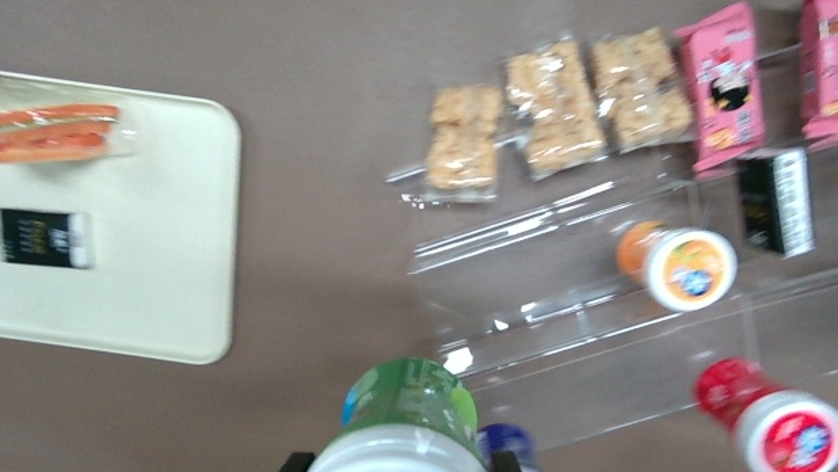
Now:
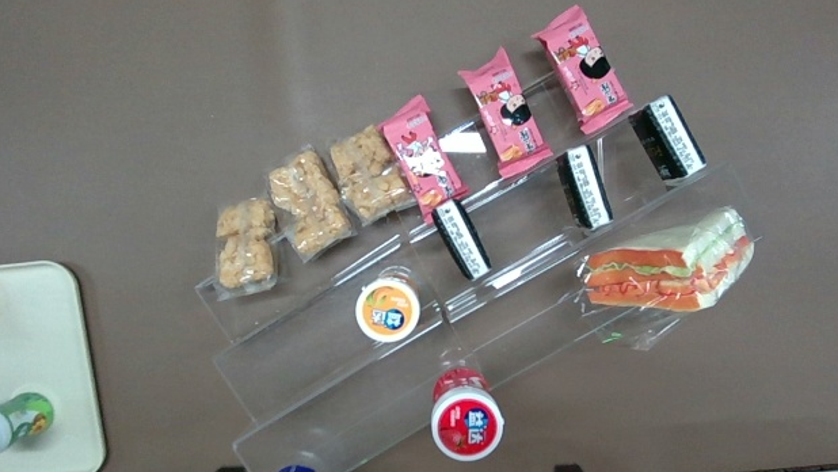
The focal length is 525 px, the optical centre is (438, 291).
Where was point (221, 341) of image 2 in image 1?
[393, 246]
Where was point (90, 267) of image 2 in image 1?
[259, 121]
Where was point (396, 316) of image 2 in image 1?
[702, 280]
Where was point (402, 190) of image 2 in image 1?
[685, 120]
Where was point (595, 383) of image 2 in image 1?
hidden
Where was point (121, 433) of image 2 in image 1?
[251, 323]
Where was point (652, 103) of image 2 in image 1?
out of view
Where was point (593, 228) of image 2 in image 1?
out of view
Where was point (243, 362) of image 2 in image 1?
[412, 277]
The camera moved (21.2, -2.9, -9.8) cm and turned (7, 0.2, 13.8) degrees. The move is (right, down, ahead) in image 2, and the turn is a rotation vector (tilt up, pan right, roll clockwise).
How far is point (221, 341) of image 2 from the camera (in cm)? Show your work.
In image 1: (393, 246)
Lens distortion: small
With the camera's turn undone = (393, 246) rotated by (-7, -0.2, -13.8) degrees = (390, 322)
Disparity in x = 390 - 221 = 169 px
Pixels from centre = 390 - 438 = -48 px
Depth = (focal length × move right - pixels from centre × move ahead) / disparity = (525 × 21.2 - (-48) × (-9.8)) / 169 = (11130 - 470.4) / 169 = 10659.6 / 169 = 63.1 cm
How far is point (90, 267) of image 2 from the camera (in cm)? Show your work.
In image 1: (259, 121)
Lens distortion: small
With the camera's turn undone = (259, 121) rotated by (-7, -0.2, -13.8) degrees = (235, 235)
Disparity in x = 235 - 90 = 145 px
Pixels from centre = 235 - 438 = -203 px
Depth = (focal length × move right - pixels from centre × move ahead) / disparity = (525 × 21.2 - (-203) × (-9.8)) / 145 = (11130 - 1989.4) / 145 = 9140.6 / 145 = 63.0 cm
